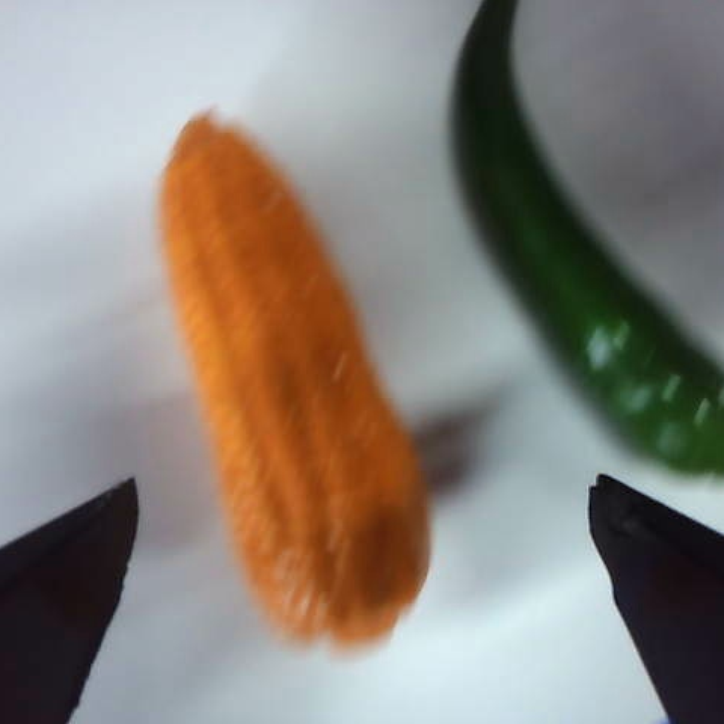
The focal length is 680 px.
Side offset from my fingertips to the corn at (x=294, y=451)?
The off-center distance of the corn at (x=294, y=451) from the gripper centerline is 1.6 centimetres to the left.

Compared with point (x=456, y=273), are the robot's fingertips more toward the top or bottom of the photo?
The robot's fingertips are nearer the bottom of the photo than point (x=456, y=273).

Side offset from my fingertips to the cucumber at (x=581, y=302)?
The off-center distance of the cucumber at (x=581, y=302) from the gripper centerline is 5.8 centimetres to the right.

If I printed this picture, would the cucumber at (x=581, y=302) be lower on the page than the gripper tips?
No.

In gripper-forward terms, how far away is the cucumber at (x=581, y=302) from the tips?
The approach-axis offset between the TCP and the cucumber at (x=581, y=302) is 6.3 centimetres.

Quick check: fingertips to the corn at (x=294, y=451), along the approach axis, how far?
The gripper's remaining advance to be level with the corn at (x=294, y=451) is 2.0 centimetres.

